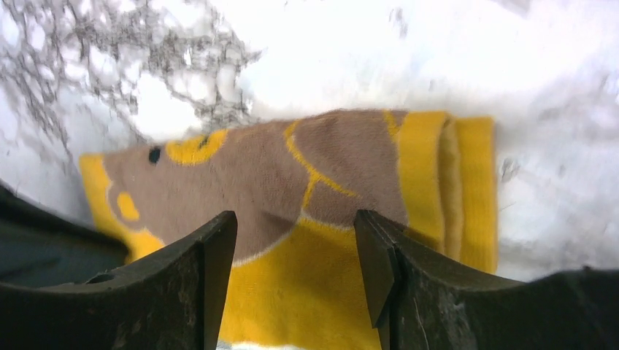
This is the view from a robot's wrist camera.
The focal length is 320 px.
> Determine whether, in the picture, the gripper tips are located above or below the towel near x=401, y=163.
Below
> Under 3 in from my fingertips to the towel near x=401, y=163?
Yes
